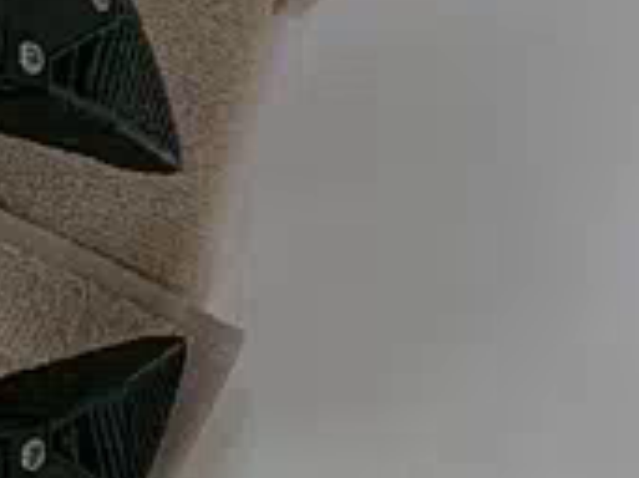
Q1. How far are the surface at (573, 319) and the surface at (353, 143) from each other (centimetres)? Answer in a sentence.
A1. The vector from the surface at (573, 319) to the surface at (353, 143) has a length of 8.8 centimetres.

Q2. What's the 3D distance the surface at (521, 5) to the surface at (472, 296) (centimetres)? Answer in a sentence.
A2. Between the surface at (521, 5) and the surface at (472, 296), the distance is 9.8 centimetres.

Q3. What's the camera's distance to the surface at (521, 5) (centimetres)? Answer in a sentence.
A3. The range from the camera to the surface at (521, 5) is 25.9 centimetres.

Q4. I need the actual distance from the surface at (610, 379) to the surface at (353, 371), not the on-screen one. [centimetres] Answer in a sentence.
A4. The straight-line distance between the surface at (610, 379) and the surface at (353, 371) is 8.3 centimetres.

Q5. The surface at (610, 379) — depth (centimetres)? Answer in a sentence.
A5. Measured from the camera, the surface at (610, 379) is 24.6 centimetres away.

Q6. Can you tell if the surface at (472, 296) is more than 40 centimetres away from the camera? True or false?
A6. False.

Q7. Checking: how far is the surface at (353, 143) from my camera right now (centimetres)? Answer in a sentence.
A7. Looking through the camera, the surface at (353, 143) is about 24.4 centimetres away.

